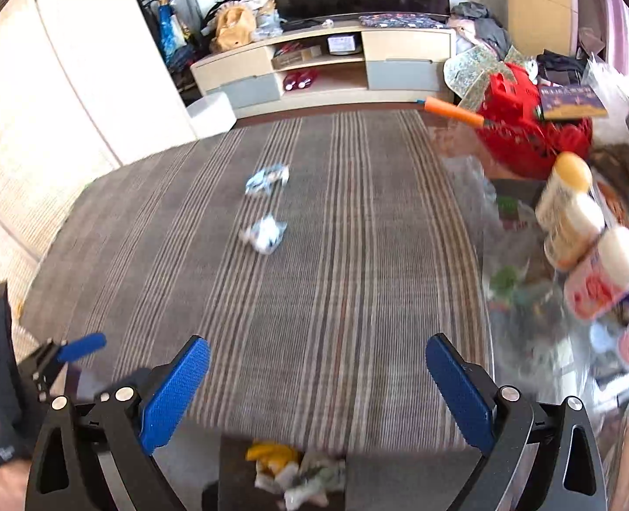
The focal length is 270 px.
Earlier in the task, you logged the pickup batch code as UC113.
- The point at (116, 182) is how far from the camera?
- Roughly 56.8 centimetres.
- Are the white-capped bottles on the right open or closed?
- Closed, with their caps on
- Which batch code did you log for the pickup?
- UC113
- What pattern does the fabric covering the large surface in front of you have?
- It has thin stripes running along it.
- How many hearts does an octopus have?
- Three hearts
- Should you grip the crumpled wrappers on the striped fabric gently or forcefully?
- Gently
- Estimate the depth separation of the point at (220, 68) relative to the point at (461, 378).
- Roughly 115.4 centimetres.
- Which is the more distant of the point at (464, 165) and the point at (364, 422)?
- The point at (464, 165).
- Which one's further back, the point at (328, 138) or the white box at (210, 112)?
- The white box at (210, 112).
